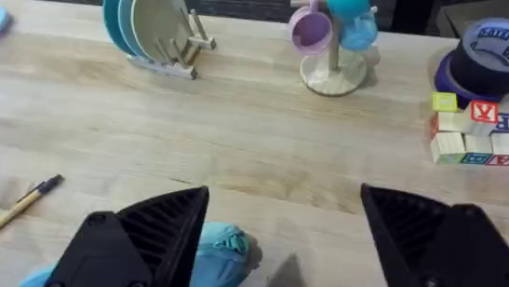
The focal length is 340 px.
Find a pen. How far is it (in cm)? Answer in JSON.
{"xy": [46, 186], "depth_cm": 47.5}
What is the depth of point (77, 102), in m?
0.550
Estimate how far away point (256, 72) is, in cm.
54.3
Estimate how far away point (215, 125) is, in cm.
50.3
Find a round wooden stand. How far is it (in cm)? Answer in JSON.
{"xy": [333, 83], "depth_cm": 50.6}
